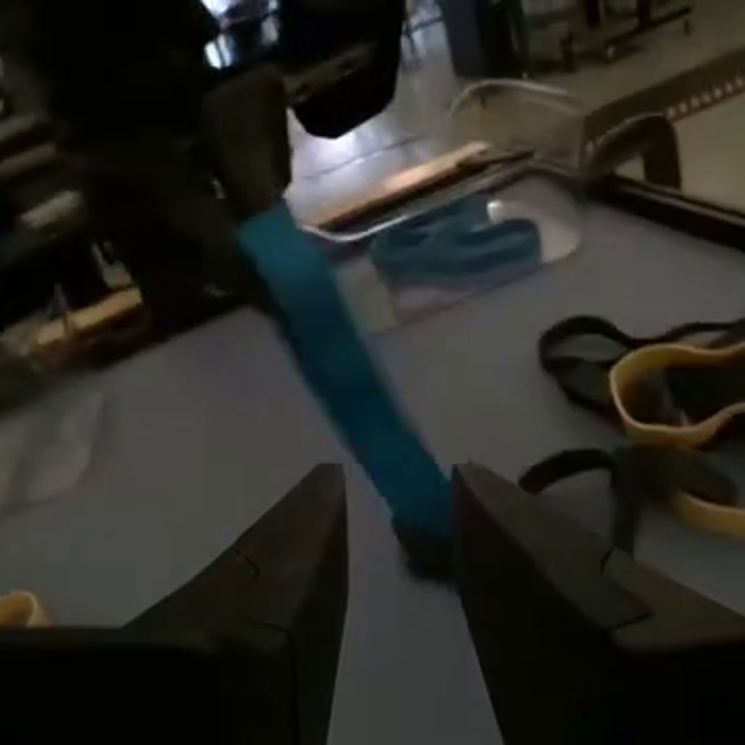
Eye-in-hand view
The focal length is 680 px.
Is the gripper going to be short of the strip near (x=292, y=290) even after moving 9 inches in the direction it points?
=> No
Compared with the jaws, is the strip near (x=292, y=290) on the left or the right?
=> Left
